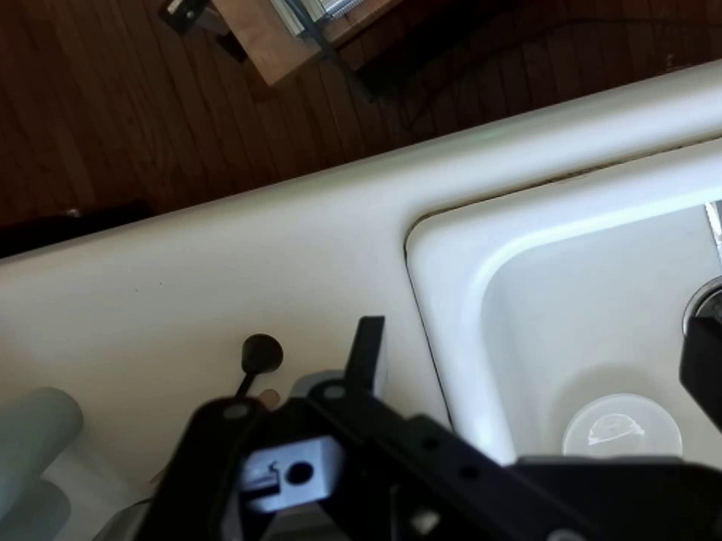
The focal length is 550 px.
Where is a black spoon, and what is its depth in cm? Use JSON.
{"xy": [262, 354], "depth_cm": 46.2}
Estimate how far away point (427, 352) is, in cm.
46.1
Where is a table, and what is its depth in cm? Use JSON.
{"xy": [172, 300], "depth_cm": 45.9}
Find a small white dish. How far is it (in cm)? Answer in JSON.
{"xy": [622, 432], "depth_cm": 66.1}
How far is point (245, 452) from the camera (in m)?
0.097
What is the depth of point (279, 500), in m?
0.113
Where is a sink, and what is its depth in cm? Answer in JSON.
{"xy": [458, 315], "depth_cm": 43.6}
